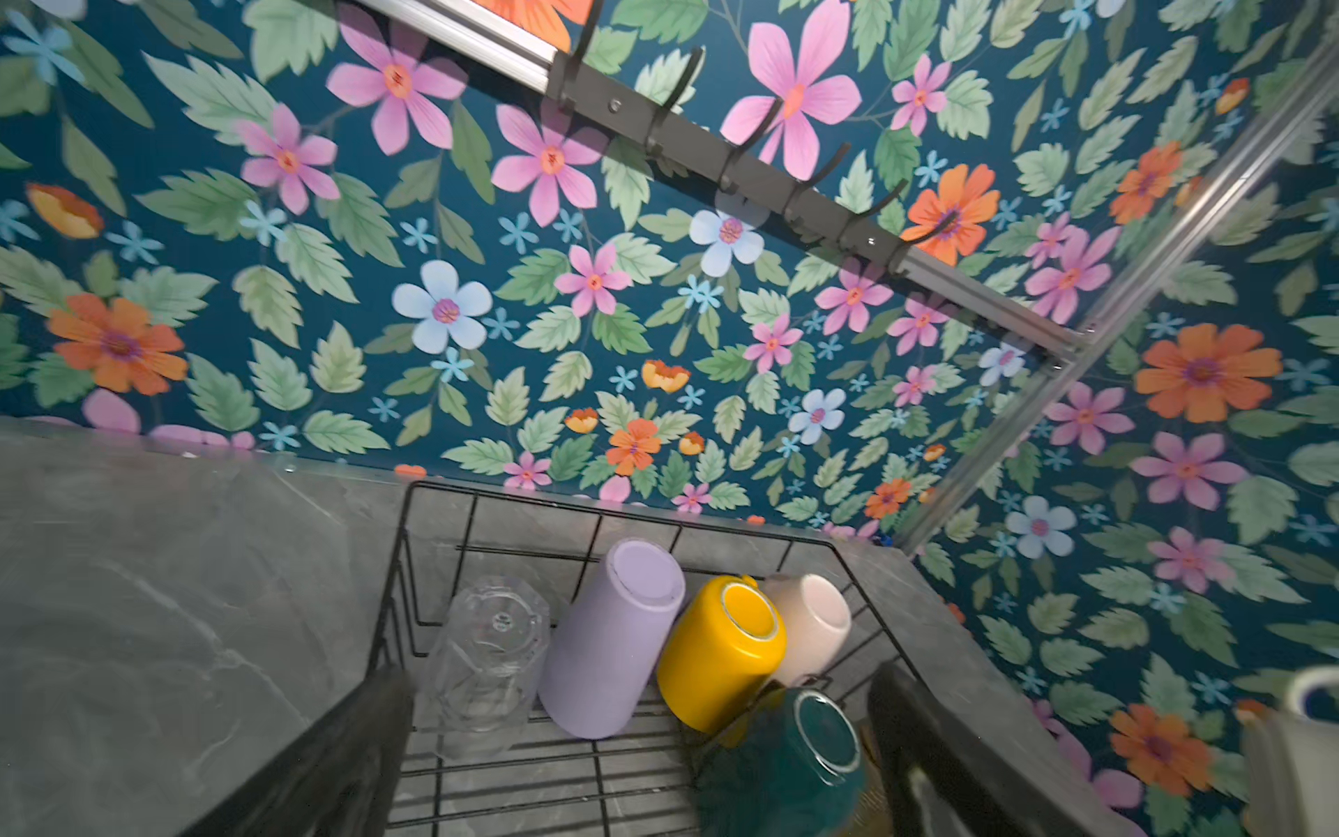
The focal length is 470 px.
farther target (the dish rack, the dark green mug located at x=783, y=771) = The dish rack
object width the lilac tumbler = 72 mm
the lilac tumbler length estimate = 146 mm
